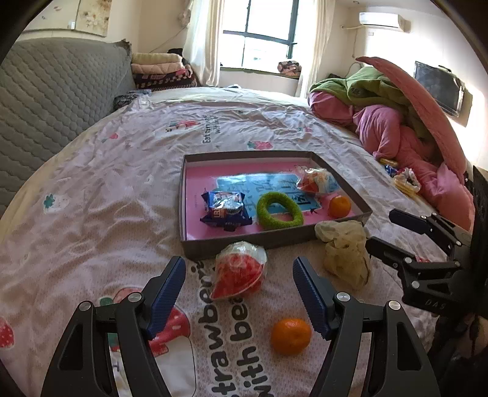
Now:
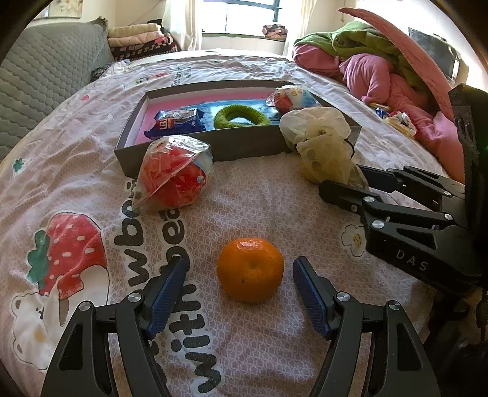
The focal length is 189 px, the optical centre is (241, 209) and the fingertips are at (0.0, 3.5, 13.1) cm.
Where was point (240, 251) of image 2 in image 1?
[288, 329]
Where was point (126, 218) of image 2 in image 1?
[206, 305]
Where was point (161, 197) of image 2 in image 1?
[235, 295]
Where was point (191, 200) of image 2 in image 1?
[252, 292]
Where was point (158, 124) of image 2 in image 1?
[212, 212]
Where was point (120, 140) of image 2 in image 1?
[180, 224]
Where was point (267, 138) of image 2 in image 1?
[302, 233]
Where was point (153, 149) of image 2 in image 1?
[230, 261]
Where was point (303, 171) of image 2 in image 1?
[327, 264]
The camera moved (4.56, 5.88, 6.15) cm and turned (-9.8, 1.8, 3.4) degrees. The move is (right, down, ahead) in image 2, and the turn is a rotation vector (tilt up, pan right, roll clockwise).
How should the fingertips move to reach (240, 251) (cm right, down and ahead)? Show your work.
Same point in image 1: (288, 329)
Lens distortion: too large to triangulate
Estimated depth ≈ 10.1 cm
Right of the camera = (x - centre x) * depth / focal length = (240 - 241) * 10.1 / 189 = -0.1 cm
Down from the camera = (y - centre y) * depth / focal length = (251 - 209) * 10.1 / 189 = 2.2 cm
From the fingertips = (right, down, depth) - fingertips = (-0.1, 2.2, 10.1) - (0.0, 3.5, 13.1) = (-0.1, -1.3, -3.0) cm
Is that point where the fingertips would close? no
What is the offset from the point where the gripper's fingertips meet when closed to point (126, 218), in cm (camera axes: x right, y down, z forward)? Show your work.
Same point in image 1: (206, 305)
Lens distortion: too large to triangulate
Estimated depth ≈ 11.5 cm
Right of the camera ≈ -8.1 cm
Down from the camera ≈ 0.6 cm
From the fingertips = (right, down, depth) - fingertips = (-8.1, 0.6, 11.5) - (0.0, 3.5, 13.1) = (-8.1, -2.9, -1.6) cm
Is that point where the fingertips would close? no
